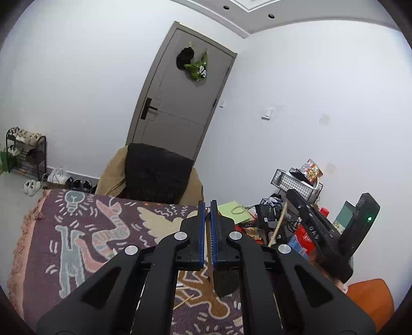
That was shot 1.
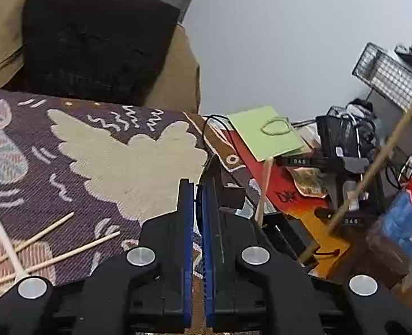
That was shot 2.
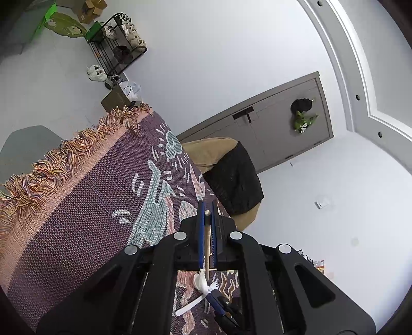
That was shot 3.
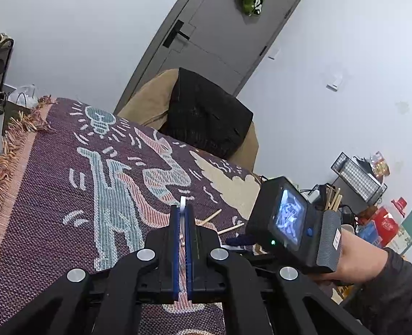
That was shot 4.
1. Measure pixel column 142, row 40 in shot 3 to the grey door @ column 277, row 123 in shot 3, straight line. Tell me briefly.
1.700 m or so.
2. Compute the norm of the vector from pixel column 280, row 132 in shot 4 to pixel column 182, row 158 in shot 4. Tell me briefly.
Roughly 1.080 m.
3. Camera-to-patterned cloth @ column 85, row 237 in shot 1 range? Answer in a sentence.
The patterned cloth @ column 85, row 237 in shot 1 sits about 0.305 m away.
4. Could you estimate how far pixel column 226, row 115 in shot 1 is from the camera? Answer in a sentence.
The depth is 1.632 m.
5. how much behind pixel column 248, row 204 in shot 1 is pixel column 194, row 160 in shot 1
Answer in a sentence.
The gap is 0.874 m.
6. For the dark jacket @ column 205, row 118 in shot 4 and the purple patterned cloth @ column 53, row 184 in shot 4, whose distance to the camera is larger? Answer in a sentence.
The dark jacket, it's more distant.
